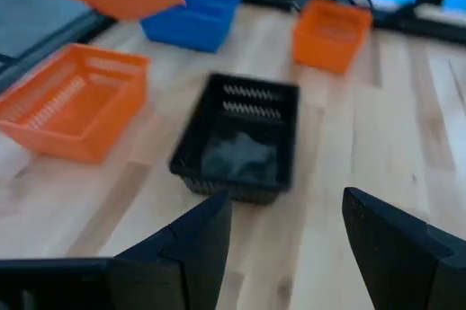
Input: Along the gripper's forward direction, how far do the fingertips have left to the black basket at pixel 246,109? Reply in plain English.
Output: 279 mm in the pointing direction.
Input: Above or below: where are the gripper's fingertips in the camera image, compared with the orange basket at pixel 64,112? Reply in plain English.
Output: The gripper's fingertips appear below the orange basket at pixel 64,112 in the camera image.
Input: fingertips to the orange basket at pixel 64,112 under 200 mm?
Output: no
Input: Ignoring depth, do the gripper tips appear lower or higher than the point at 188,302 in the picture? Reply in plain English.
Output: The gripper tips are higher in the picture.
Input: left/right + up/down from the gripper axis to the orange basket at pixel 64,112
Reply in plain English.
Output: The in-plane displacement from the gripper axis to the orange basket at pixel 64,112 amounts to 259 mm left and 23 mm down.
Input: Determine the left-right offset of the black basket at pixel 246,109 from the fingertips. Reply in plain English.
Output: Roughly 29 mm left for the black basket at pixel 246,109.
